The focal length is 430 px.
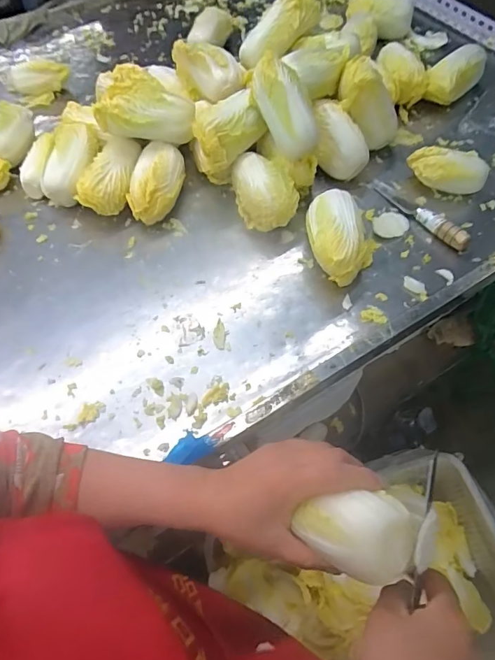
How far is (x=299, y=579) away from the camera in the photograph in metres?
0.794

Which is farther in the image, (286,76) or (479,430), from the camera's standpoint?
(479,430)

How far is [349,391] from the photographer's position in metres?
1.016

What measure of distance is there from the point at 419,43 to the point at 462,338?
2.316ft

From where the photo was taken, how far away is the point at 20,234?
701 mm

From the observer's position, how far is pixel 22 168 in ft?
2.389

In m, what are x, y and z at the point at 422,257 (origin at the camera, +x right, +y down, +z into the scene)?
(0.259, -0.104, 0.651)

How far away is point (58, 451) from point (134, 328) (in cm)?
26.6

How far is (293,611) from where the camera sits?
80.7 cm

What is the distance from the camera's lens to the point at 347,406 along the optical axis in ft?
3.818

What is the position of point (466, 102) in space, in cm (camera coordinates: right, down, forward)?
(40.9, -42.0, 84.4)

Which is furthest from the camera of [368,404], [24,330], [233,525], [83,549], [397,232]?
[368,404]

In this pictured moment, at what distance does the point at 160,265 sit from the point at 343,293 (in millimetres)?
272

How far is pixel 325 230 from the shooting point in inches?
23.93

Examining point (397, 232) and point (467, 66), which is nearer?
point (397, 232)

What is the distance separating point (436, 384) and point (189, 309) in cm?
98.5

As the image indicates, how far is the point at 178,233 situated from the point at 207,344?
8.46 inches

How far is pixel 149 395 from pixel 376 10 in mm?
902

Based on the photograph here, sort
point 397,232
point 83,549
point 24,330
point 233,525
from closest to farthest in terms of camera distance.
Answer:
point 83,549 → point 233,525 → point 24,330 → point 397,232

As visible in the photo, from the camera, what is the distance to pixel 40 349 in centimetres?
57.6

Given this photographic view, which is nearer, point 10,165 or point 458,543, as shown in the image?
point 10,165

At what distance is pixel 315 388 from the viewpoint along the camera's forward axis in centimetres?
52.1

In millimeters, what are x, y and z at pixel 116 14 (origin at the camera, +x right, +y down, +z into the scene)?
(-310, -740, 1091)
